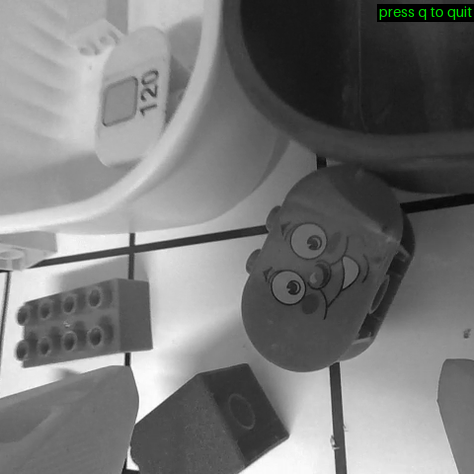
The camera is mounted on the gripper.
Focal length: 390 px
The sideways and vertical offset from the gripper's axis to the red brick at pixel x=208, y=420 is 0.9 inches left and 1.2 inches down.
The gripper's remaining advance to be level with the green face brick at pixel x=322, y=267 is 1.2 inches.
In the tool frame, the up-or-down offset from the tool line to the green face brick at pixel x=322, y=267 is 0.6 inches up.
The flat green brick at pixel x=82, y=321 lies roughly 4.6 inches from the fingertips.
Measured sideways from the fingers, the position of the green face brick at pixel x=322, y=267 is 0.4 inches right.
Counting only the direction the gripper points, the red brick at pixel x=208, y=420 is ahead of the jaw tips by 0.6 inches.
